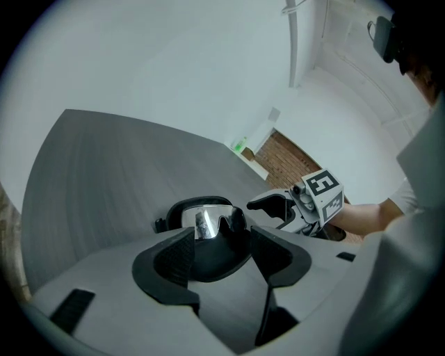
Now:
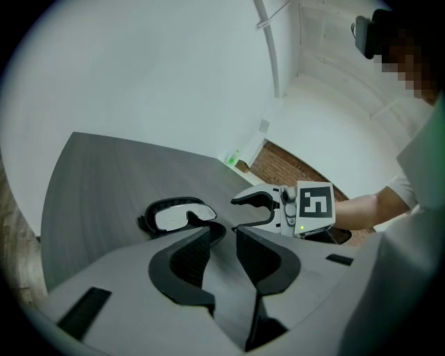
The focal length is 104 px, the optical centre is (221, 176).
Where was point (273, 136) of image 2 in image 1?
[283, 128]
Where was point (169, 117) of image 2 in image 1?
[178, 94]
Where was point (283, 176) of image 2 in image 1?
[287, 168]
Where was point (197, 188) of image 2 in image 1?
[209, 177]
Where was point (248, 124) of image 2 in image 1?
[259, 110]
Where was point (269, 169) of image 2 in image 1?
[274, 159]
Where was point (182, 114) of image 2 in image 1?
[193, 92]
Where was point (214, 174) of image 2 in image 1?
[223, 161]
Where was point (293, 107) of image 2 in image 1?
[306, 99]
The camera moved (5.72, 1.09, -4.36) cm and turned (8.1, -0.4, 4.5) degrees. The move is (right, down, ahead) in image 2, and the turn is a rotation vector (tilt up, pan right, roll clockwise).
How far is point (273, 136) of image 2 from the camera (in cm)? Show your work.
Match in image 1: (283, 128)
Lens distortion: too large to triangulate
Estimated depth ≈ 164.4 cm
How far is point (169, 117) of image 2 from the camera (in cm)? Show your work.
Match in image 1: (178, 94)
Lens distortion: too large to triangulate
Estimated depth ≈ 51.9 cm
